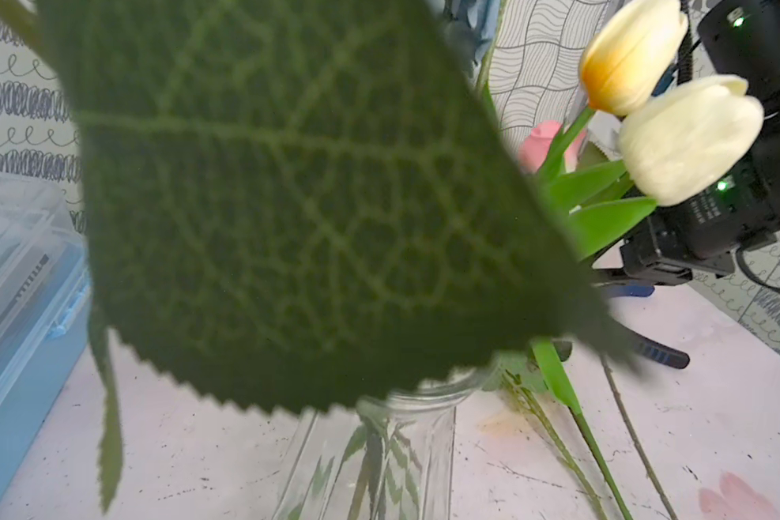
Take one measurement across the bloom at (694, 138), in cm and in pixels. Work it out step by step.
Real size ≈ 3.3 cm
Edges: (664, 93), (720, 177)
Apparent size = √((720 - 664)² + (177 - 93)²) = 101 px
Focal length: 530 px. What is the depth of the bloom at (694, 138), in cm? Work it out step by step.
Distance = focal length × real size / apparent size = 530 × 3.3 / 101 = 17.3 cm
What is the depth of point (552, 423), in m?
0.461
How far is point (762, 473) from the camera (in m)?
0.467
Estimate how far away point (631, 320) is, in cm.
59.9
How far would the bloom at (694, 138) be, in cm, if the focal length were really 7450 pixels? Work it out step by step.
Distance = focal length × real size / apparent size = 7450 × 3.3 / 101 = 243.4 cm
